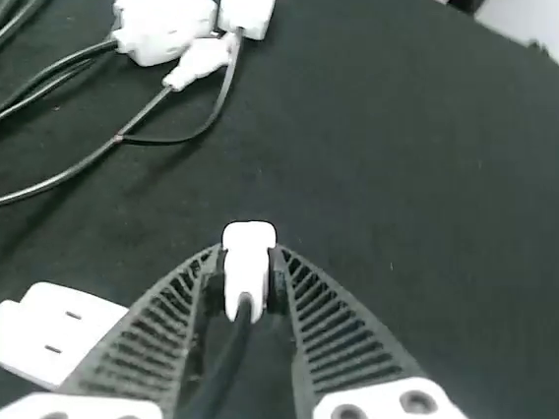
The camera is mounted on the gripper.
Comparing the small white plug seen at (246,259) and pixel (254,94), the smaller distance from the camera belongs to the small white plug seen at (246,259).
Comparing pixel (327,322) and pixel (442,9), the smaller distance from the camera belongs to pixel (327,322).
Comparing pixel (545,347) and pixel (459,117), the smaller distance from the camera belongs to pixel (545,347).
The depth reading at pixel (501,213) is 25.1 cm.
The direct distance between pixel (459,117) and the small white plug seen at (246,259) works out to 21.9 cm.
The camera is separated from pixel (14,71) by 22.3 cm.
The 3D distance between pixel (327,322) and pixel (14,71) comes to 21.1 cm.
